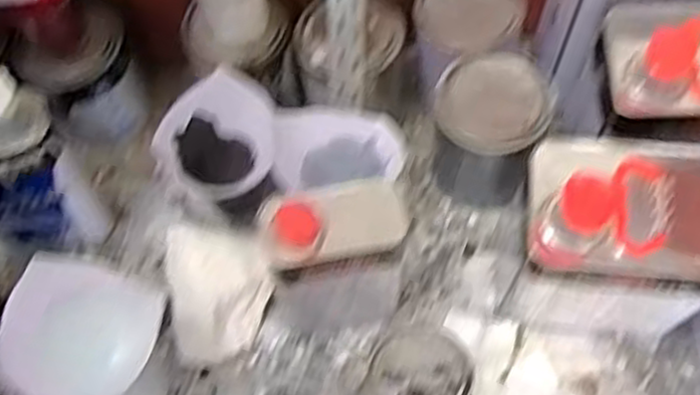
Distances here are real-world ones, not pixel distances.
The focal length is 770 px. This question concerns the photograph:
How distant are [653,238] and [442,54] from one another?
0.29 m

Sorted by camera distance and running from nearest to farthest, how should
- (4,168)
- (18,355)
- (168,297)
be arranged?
(18,355), (4,168), (168,297)

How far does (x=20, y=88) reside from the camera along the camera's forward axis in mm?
646

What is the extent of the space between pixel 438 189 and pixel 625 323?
22.7cm

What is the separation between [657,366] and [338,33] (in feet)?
1.41

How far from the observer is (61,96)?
766 millimetres

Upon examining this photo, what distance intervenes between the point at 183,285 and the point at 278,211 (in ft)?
0.55

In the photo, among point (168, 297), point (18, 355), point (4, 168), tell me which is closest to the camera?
point (18, 355)

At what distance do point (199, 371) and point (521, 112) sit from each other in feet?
1.26

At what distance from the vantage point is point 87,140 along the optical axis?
0.82 m

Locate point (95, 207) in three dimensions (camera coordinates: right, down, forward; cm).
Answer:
(-26.2, 1.1, 78.9)

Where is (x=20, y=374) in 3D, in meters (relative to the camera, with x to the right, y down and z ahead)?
(-0.259, 0.139, 0.597)

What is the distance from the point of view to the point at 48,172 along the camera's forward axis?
0.67m

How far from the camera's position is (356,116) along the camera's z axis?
0.75 meters

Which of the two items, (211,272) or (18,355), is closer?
(18,355)

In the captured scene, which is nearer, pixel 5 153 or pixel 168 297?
pixel 5 153

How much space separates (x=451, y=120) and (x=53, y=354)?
0.40 m

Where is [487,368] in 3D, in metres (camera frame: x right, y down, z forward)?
(0.125, 0.155, 0.693)

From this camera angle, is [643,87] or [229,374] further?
[229,374]

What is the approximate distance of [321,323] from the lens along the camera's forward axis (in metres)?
0.74

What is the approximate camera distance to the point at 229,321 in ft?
2.34

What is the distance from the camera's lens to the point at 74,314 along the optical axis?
2.013 ft

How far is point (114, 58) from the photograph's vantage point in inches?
30.11
